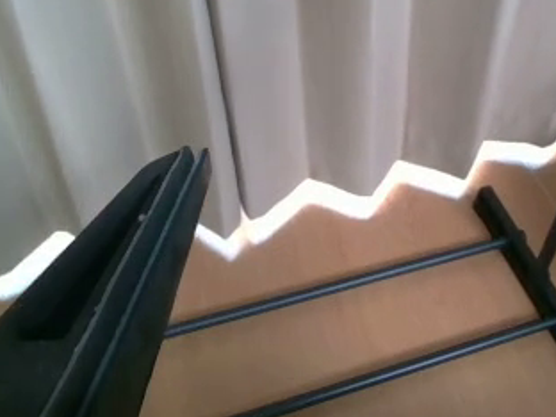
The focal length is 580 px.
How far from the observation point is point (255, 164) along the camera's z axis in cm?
93.7

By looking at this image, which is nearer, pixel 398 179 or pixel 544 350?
pixel 544 350

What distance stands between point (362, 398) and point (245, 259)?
31.6 centimetres

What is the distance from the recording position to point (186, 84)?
2.575 ft

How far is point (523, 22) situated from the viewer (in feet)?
2.989

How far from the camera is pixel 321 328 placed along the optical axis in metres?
0.919

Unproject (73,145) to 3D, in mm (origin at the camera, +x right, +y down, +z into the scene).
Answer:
(-264, -85, 820)

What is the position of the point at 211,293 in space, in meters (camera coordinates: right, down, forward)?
(-0.104, 0.136, 0.983)

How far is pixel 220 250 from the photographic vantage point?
1.040 m

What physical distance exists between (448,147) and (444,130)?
3.7cm

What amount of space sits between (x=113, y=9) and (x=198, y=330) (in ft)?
1.572

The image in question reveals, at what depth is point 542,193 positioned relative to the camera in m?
1.071

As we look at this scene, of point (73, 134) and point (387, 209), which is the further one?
point (387, 209)

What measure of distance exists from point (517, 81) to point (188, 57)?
0.603 m

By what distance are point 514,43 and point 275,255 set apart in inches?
21.67

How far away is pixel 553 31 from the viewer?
91.0cm

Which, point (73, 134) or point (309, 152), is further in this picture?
point (309, 152)

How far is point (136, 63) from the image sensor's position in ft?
2.578

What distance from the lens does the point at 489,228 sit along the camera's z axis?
3.339 feet

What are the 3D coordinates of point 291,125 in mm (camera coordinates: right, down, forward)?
(23, -134, 941)

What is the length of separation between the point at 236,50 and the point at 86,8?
179 millimetres
